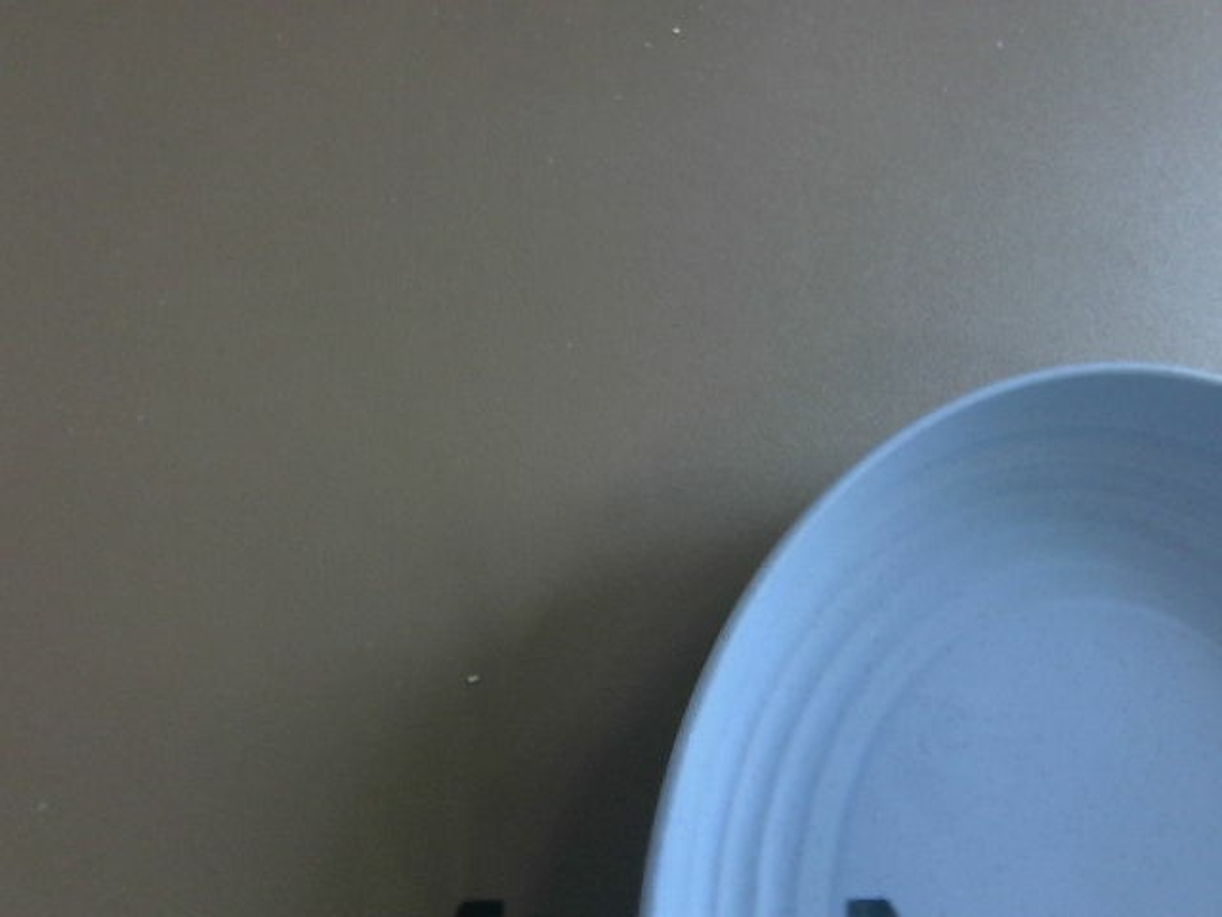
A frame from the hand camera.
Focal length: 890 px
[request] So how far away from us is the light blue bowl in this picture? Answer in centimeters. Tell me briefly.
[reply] The light blue bowl lies at roughly 18.6 centimeters from the camera.
